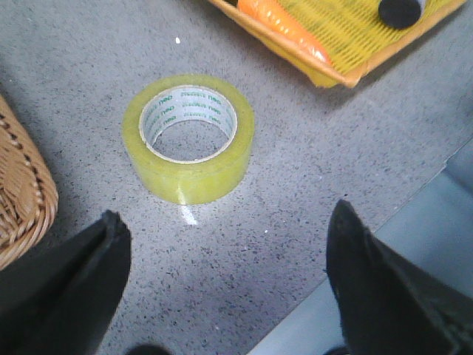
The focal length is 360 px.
Input: Suppose a bug flipped the camera feed horizontally. Would the toy carrot then show up to the right or left of the tape?
Output: Left
Input: Loading items starting from the right side of the image, is the toy carrot loaded after or before the tape?
Output: Before
Input: To move the brown wicker basket near (28, 194) farther from the frame's centre, would a left or right pan of the camera help?
Output: Right
Input: If a scanner read this picture from top to bottom, which of the toy carrot or the tape would get scanned last?
Output: The tape
